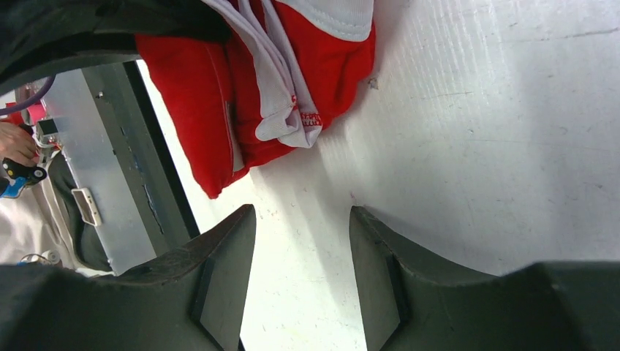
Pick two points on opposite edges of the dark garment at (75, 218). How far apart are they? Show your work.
Actual size ~ 33.8 cm
Opposite edges: (52, 161), (96, 269)
Apparent size = sqrt((96 - 52)**2 + (269 - 161)**2) = 117 px
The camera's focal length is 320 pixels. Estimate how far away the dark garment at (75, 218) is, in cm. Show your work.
Distance from the camera = focal length * actual size / apparent size = 320 * 33.8 / 117 = 92.4 cm
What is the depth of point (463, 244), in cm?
11.9
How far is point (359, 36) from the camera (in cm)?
10.4
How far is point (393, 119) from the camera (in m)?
0.12
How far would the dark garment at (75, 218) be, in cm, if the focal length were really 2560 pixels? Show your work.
Distance from the camera = focal length * actual size / apparent size = 2560 * 33.8 / 117 = 739.6 cm
